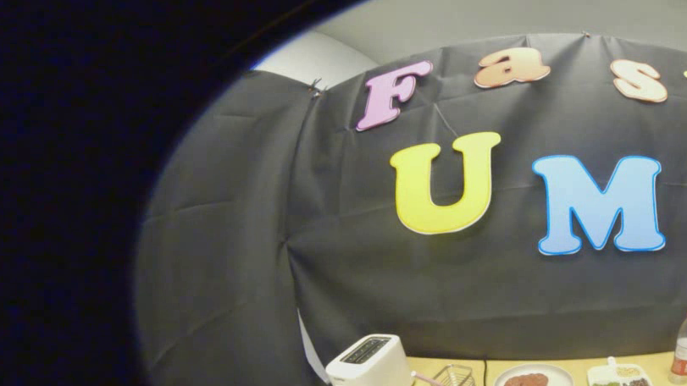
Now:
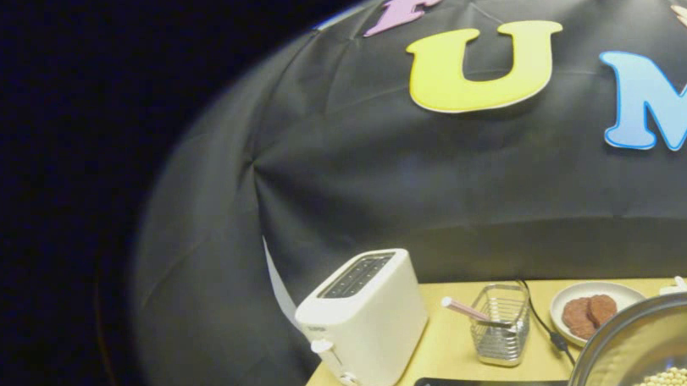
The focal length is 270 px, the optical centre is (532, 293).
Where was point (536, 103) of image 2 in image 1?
[486, 220]
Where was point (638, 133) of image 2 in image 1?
[565, 239]
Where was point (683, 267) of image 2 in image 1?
[617, 347]
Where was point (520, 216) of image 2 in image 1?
[479, 312]
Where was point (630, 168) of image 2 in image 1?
[562, 270]
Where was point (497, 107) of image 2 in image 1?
[455, 231]
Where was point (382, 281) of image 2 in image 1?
[381, 356]
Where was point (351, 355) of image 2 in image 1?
out of view
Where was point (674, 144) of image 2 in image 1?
[598, 244]
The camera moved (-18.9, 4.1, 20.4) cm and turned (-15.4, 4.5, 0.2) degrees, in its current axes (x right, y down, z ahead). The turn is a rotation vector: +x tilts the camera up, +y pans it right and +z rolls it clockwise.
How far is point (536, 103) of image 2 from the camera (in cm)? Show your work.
In image 1: (486, 220)
Lens distortion: too large to triangulate
Estimated depth ≈ 39.5 cm
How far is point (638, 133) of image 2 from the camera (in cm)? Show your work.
In image 1: (565, 239)
Lens distortion: too large to triangulate
Estimated depth ≈ 43.2 cm
